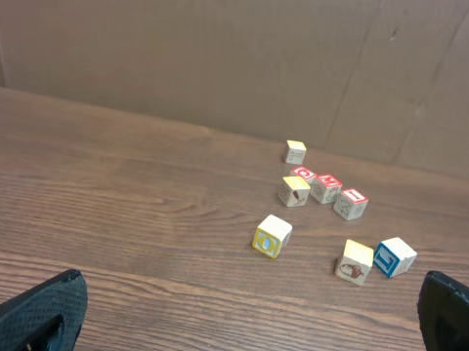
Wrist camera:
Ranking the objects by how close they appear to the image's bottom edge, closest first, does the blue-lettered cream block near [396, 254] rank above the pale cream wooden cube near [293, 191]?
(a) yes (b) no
a
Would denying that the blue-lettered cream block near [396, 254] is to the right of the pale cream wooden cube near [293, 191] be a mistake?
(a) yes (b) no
a
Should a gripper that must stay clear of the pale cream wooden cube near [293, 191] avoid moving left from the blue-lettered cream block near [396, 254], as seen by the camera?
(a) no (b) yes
b
